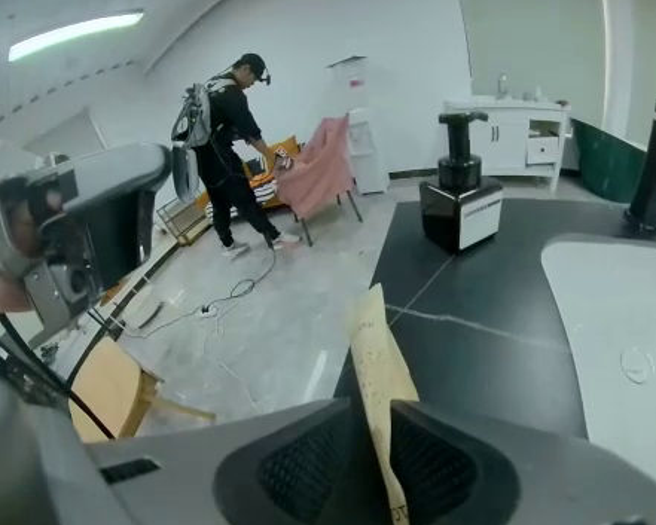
pixel of the black soap dispenser: (x=460, y=198)
